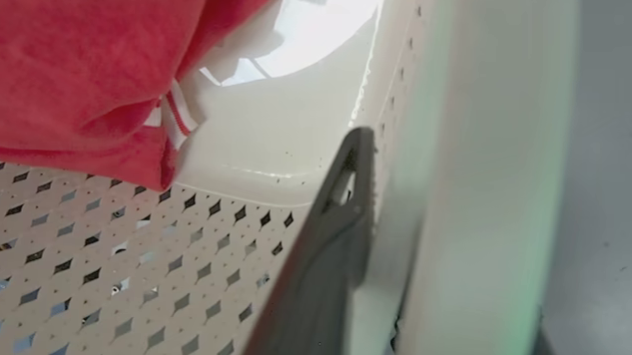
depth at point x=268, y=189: 27 centimeters
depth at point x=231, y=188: 28 centimeters
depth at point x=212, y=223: 26 centimeters
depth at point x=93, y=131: 23 centimeters
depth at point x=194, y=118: 27 centimeters
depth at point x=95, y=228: 26 centimeters
